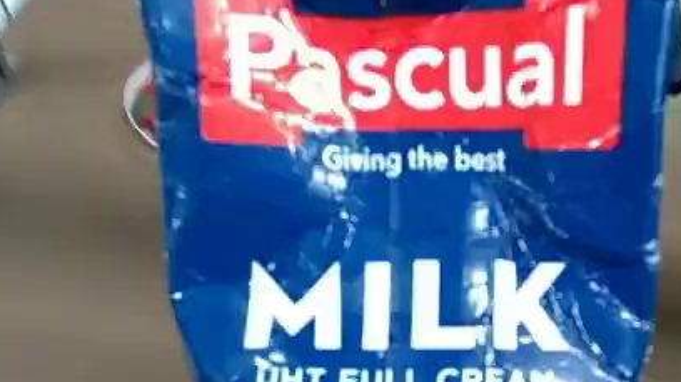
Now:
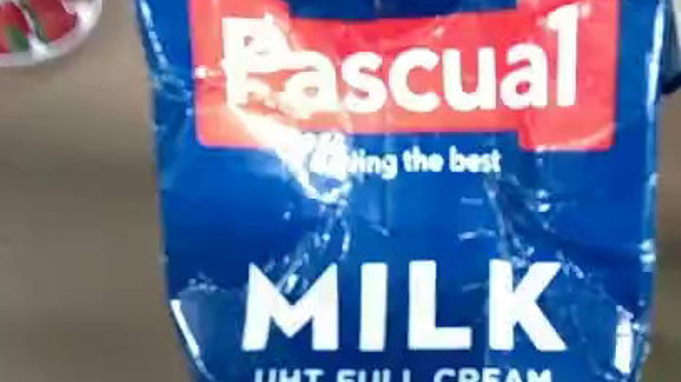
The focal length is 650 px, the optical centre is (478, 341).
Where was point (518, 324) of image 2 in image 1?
moved
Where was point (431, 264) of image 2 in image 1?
moved
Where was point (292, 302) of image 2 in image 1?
moved
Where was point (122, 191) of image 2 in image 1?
hidden
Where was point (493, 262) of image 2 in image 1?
moved
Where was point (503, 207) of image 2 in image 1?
moved
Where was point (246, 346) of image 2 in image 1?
moved
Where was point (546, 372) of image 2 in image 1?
moved
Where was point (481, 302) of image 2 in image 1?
moved
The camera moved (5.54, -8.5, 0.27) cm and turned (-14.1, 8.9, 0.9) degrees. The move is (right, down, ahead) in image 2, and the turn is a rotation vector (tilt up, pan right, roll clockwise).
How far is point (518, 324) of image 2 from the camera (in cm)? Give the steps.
Match in image 1: it moved, so can't triangulate
Estimated depth: about 7.5 cm
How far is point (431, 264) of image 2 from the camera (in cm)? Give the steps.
Match in image 1: it moved, so can't triangulate
Estimated depth: about 7.4 cm
